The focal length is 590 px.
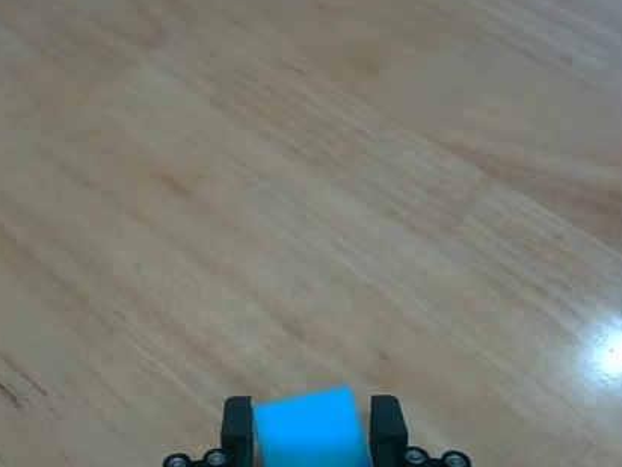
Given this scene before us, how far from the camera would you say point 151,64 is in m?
0.289

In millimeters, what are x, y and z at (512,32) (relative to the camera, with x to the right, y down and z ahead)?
(101, -101, 308)

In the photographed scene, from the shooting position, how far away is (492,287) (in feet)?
0.758

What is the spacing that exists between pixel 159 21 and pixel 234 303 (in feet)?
0.544

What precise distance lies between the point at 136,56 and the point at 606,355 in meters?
0.245

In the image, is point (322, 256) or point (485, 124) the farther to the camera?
point (485, 124)

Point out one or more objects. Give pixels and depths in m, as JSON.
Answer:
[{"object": "light blue block", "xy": [314, 449], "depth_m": 0.166}]

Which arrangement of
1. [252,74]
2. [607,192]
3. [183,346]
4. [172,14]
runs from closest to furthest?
[183,346]
[607,192]
[252,74]
[172,14]

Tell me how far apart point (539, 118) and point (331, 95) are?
0.313ft

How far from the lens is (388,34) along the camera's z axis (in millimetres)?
305

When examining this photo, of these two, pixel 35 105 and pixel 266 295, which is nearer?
pixel 266 295

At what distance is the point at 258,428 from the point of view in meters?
0.169

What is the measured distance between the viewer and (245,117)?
0.273 m

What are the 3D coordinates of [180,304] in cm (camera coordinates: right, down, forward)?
(-5.0, 2.7, 22.2)

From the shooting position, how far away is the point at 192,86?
28.2cm

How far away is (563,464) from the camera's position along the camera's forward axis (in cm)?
19.7

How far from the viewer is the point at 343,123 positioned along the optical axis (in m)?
0.272
